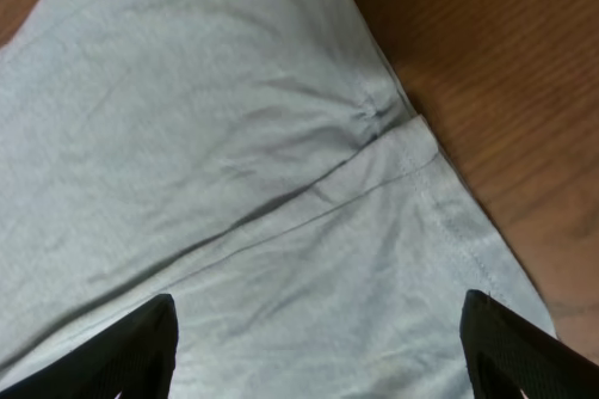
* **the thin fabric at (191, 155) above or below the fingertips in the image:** above
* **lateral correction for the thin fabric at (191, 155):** left
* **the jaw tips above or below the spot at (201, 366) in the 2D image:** above
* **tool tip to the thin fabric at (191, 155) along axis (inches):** 6
